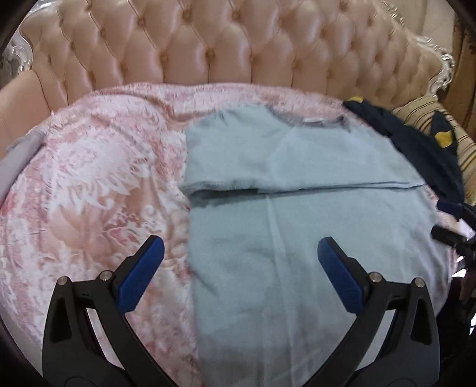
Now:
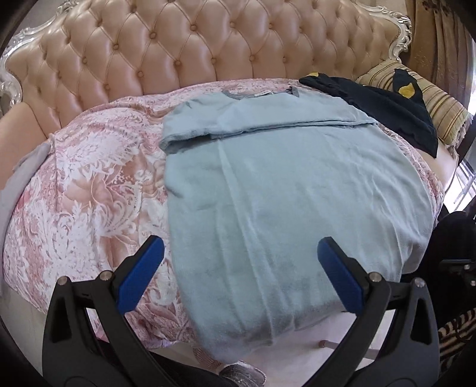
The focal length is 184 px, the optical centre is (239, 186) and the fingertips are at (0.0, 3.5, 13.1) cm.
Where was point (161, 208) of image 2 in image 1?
[183, 292]
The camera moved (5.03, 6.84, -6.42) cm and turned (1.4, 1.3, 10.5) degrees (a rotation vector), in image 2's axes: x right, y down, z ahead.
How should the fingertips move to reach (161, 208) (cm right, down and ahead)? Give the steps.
Same point in image 1: (183, 292)
Lens distortion: too large to triangulate
Depth by eye ~ 17.9 cm
Right of the camera ~ -8.1 cm
Down from the camera ~ 2.3 cm
Offset = (right, down, depth) - fingertips = (-8.1, 2.3, 17.9) - (0.0, 3.5, 13.1) = (-8.1, -1.2, 4.8) cm
Is that point where the fingertips would close? no
